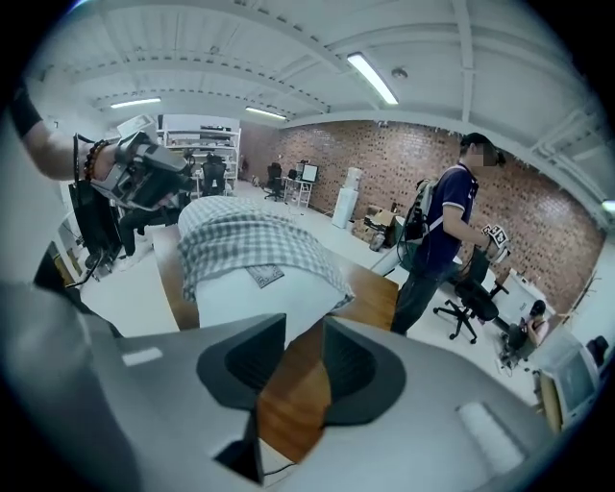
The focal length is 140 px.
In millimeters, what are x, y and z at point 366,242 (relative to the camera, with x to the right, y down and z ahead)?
(1194, 44, 2735)

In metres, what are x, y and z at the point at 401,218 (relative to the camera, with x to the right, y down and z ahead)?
(1.715, -0.392, 2.332)

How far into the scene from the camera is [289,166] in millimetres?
4517

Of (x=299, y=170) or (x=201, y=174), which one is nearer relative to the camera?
(x=201, y=174)

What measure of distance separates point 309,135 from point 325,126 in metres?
0.57

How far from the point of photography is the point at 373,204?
2895mm

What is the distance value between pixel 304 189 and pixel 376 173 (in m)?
1.93

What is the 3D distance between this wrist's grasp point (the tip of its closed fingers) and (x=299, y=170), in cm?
411.0

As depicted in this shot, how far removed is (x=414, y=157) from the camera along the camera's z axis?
2107mm

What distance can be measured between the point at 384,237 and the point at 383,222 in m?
0.28

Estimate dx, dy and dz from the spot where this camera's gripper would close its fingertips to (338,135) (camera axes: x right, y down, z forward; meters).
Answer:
(0.828, -2.682, 3.015)

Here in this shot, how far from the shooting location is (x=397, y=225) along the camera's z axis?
218.9 centimetres

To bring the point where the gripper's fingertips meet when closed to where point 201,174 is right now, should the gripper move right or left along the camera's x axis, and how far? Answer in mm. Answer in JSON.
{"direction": "left", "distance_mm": 2341}

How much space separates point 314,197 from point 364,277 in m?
3.77

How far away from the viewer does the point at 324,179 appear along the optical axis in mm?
3679

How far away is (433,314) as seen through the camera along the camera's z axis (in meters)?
1.27

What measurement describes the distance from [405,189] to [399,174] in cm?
33.0

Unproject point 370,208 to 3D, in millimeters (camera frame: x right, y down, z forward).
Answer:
(1246, -625, 2639)

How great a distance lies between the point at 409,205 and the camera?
2368mm

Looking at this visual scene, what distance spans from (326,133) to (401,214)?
2825 millimetres

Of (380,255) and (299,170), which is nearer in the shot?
(380,255)

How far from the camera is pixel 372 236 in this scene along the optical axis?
263.3 cm

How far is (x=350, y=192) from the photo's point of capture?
2821 mm
